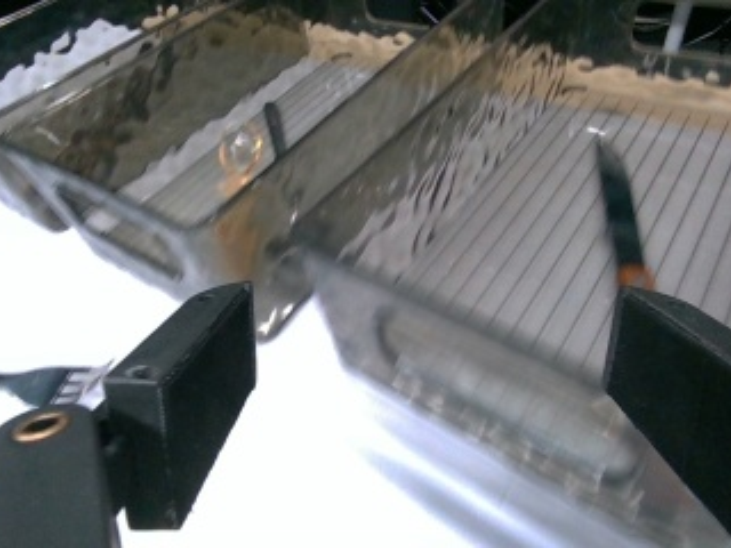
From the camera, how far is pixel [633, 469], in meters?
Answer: 0.129 m
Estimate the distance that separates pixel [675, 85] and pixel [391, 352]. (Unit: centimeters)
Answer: 25.3 cm
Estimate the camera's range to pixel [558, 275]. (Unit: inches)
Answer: 9.0 in
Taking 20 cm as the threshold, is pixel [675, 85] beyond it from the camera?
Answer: yep
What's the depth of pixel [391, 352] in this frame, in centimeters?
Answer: 17.3 cm
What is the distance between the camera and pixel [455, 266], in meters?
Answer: 0.242 m
